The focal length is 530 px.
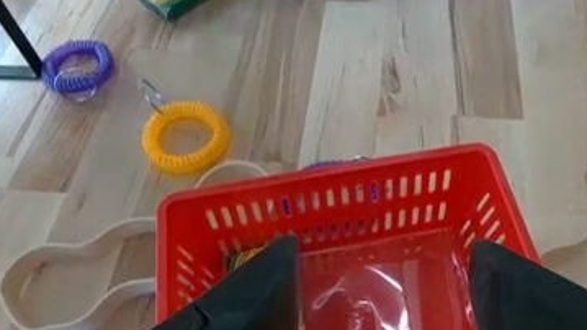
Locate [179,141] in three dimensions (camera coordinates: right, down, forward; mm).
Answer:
(-69, -14, 329)

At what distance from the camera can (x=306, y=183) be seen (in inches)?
9.45

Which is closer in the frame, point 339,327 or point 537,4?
point 339,327

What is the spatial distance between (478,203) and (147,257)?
0.566 ft

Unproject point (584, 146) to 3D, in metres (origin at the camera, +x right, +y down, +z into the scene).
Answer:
(0.169, -0.011, 0.294)

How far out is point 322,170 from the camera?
0.239 meters

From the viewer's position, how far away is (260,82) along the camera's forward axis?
0.349m

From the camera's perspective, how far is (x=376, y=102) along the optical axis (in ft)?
1.082

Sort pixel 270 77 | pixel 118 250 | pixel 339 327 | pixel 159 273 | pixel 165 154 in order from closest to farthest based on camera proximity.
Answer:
pixel 159 273 → pixel 339 327 → pixel 118 250 → pixel 165 154 → pixel 270 77

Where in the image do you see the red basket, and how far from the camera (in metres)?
(349,198), 0.250 metres

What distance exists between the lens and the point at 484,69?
13.19 inches

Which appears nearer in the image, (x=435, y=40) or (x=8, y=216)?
(x=8, y=216)

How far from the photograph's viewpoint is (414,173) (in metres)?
0.243

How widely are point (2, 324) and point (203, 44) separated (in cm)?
20.9

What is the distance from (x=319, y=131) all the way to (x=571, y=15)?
19.8 centimetres

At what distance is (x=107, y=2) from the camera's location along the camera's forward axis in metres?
0.412

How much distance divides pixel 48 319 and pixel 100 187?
0.257 feet

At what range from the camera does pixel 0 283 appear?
27.6cm
